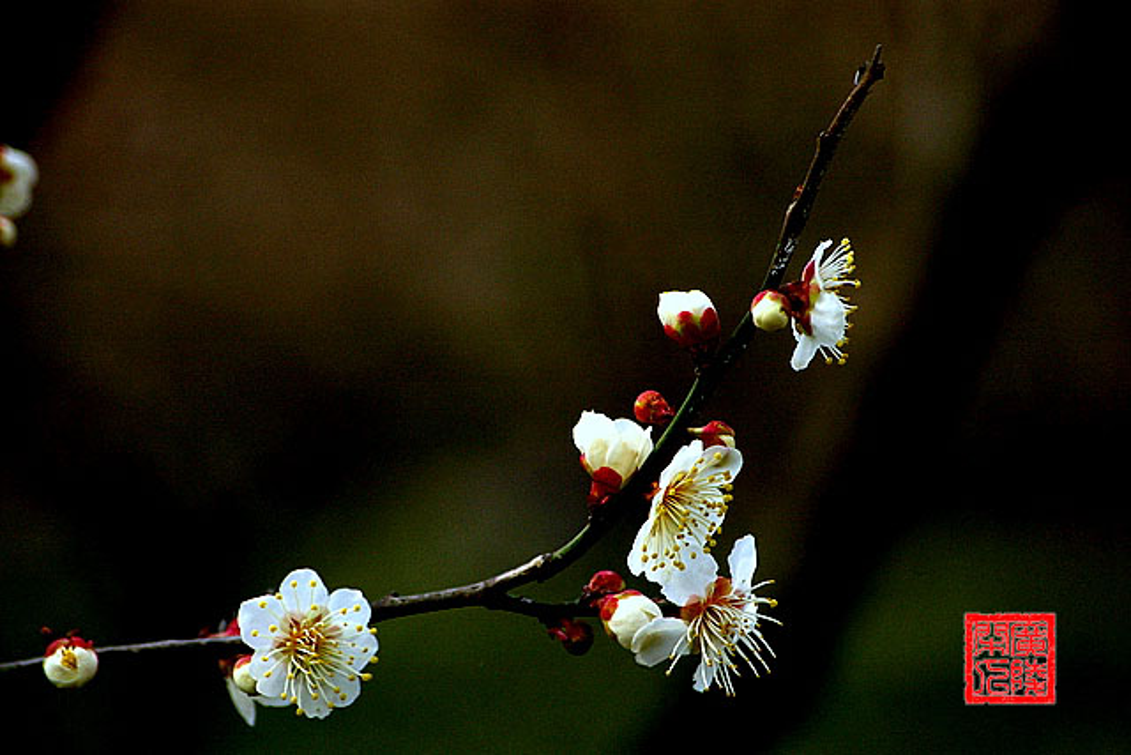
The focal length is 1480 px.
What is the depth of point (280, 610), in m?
0.25
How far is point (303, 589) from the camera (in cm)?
25.2
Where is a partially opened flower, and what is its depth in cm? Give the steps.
Location: (711, 621)
Edge pixels: (670, 671), (757, 554)
Size in the image = sqrt((757 - 670)**2 + (671 - 554)**2) = 146 px
Actual size ~ 2.5 cm
Depth = focal length * actual size / size in the image = 1480 * 2.5 / 146 = 25.3 cm
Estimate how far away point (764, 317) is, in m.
0.23
